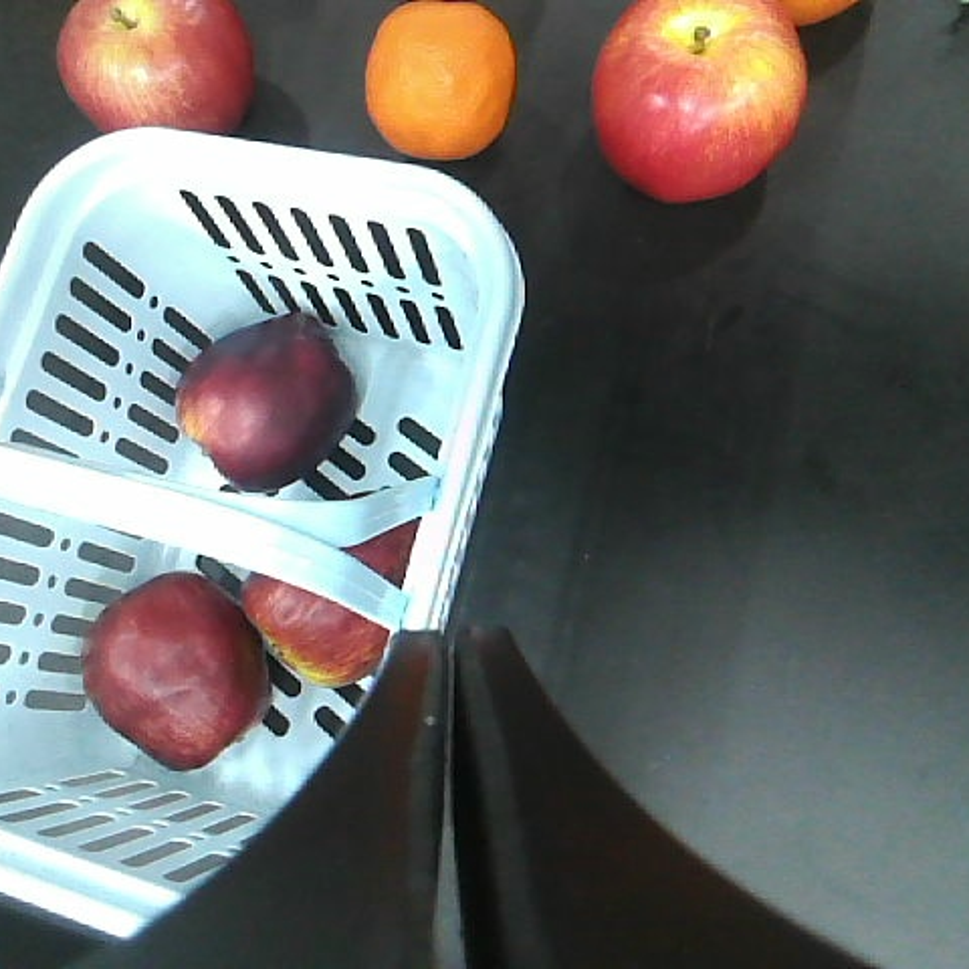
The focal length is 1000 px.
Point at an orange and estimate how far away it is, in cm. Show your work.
Location: (441, 55)
Endpoints: (366, 80), (515, 80)
Span in pixels = 515 - 366 = 149 px
Actual span: about 7.5 cm
Depth = focal length * actual span / span in pixels = 1000 * 7.5 / 149 = 50.3 cm
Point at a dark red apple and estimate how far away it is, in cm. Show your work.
Location: (172, 661)
Endpoints: (118, 597), (233, 741)
Span in pixels = sqrt((233 - 118)^2 + (741 - 597)^2) = 184 px
Actual span: about 8.0 cm
Depth = focal length * actual span / span in pixels = 1000 * 8.0 / 184 = 43.5 cm
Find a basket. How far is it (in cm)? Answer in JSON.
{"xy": [55, 489], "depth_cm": 24.6}
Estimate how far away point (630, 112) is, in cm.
45.7
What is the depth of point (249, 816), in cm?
45.5
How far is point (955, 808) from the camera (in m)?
0.41
